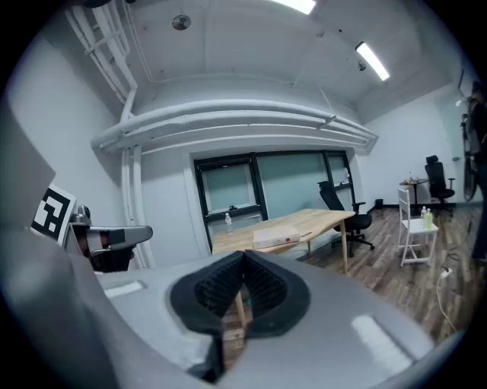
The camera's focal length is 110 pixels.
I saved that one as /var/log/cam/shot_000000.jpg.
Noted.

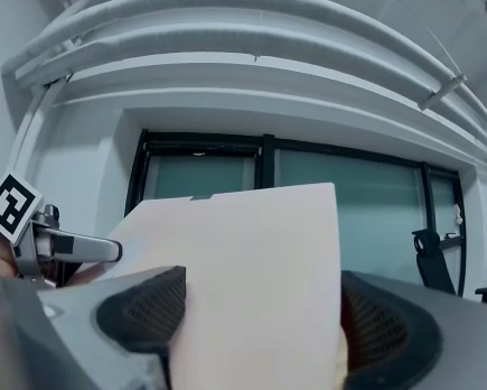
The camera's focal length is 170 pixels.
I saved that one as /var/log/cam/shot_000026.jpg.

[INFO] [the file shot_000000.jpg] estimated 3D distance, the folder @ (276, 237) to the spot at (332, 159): 2.74 m.
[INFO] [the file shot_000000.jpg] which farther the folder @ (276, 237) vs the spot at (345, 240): The spot at (345, 240).
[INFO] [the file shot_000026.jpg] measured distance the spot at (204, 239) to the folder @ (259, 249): 0.04 m.
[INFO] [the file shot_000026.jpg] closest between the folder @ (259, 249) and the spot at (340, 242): The folder @ (259, 249).
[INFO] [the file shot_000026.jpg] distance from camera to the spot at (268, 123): 1.01 m.
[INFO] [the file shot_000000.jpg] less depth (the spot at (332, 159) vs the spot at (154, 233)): The spot at (154, 233).
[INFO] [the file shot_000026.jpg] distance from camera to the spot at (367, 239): 1.13 m.
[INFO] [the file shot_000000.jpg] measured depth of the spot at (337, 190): 2.32 m.
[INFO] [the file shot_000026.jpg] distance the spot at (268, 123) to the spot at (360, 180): 0.91 m.
